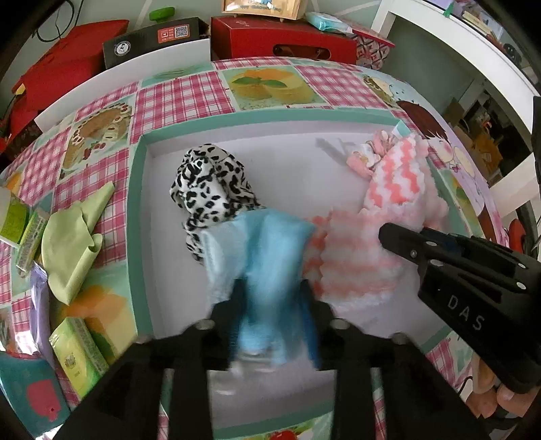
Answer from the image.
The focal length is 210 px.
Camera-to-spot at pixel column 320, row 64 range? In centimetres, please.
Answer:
27.6
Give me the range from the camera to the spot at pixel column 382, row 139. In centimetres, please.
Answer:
17.4
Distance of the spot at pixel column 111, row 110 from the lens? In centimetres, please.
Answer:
18.7
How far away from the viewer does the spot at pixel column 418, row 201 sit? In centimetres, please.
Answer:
11.9
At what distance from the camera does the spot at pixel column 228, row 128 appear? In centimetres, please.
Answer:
16.8
